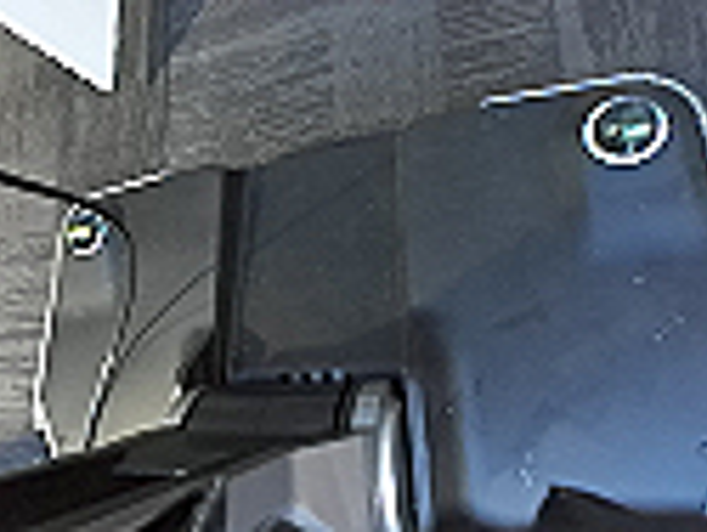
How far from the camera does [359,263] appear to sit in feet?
1.56

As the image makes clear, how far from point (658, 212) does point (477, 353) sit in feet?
0.54

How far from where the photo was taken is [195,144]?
2.717ft

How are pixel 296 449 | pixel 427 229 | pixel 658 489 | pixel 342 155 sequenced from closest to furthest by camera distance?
pixel 296 449 < pixel 658 489 < pixel 427 229 < pixel 342 155

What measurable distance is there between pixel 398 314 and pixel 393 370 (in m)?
0.05

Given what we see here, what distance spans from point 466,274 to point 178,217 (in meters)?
0.31

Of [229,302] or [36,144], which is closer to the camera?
[229,302]

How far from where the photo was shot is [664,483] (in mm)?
342

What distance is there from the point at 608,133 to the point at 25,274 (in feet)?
3.25

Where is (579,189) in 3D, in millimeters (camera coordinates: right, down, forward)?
(175, -59, 407)

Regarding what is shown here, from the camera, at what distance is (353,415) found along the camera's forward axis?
32.7cm

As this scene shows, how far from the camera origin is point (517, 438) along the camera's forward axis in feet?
1.21

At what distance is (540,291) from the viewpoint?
15.55 inches

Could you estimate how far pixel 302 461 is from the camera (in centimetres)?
24.1

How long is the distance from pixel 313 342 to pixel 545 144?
260 millimetres

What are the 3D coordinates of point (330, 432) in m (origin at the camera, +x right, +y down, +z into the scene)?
(-0.015, 0.106, 0.314)

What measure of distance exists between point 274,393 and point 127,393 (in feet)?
0.67

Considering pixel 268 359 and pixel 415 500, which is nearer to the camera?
pixel 415 500

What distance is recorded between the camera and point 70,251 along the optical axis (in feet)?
1.79

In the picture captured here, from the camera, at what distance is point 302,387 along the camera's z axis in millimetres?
369

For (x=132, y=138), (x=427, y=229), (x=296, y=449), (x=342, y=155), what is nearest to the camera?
(x=296, y=449)

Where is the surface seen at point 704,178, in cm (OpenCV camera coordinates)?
(25.1, -6.3, 38.5)
